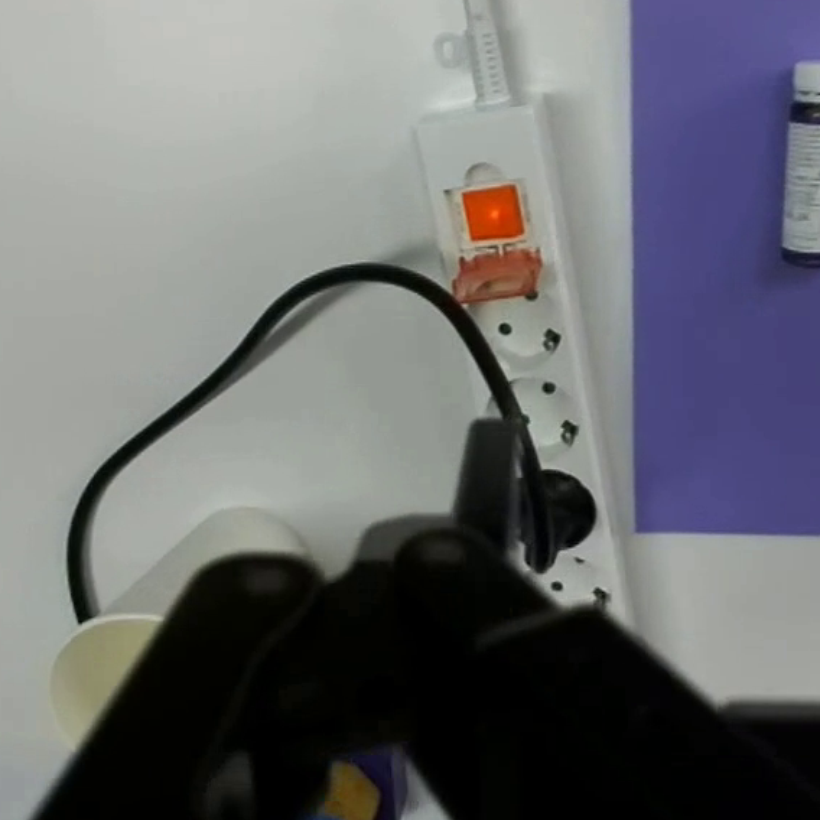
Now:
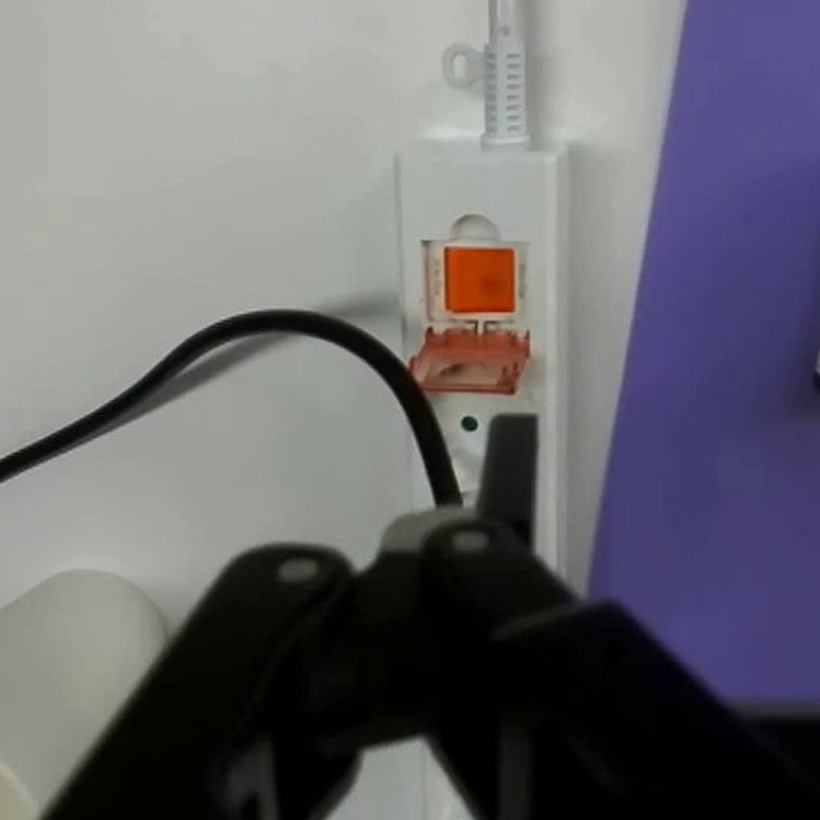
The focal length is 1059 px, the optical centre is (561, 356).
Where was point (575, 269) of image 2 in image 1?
[574, 197]
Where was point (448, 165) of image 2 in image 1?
[453, 128]
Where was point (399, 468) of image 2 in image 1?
[458, 373]
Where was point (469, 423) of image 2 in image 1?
[505, 328]
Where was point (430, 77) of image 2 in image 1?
[427, 62]
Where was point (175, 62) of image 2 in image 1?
[230, 87]
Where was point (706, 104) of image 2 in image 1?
[656, 48]
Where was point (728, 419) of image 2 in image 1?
[716, 296]
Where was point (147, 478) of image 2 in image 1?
[263, 423]
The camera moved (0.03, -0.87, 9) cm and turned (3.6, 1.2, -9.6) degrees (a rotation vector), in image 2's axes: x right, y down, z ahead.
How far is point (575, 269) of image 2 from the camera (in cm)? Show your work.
Same point in image 1: (574, 197)
Lens distortion: small
Without the rotation = (574, 197) rotated by (-3.6, -1.2, 9.6) degrees = (573, 267)
Disparity in x = 573 - 575 = -2 px, too small to triangulate
Depth ≈ 35.4 cm
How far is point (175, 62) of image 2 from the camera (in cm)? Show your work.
Same point in image 1: (230, 87)
Lens distortion: small
Without the rotation = (230, 87) rotated by (-3.6, -1.2, 9.6) degrees = (255, 103)
Disparity in x = 255 - 175 = 80 px
Pixels from centre = 255 - 561 = -306 px
Depth = (focal length * move right - pixels from centre * move ahead) / disparity = (1059 * 0.03 - (-306) * 9) / 80 = (31.77 - (-2754)) / 80 = 2785.77 / 80 = 34.8 cm
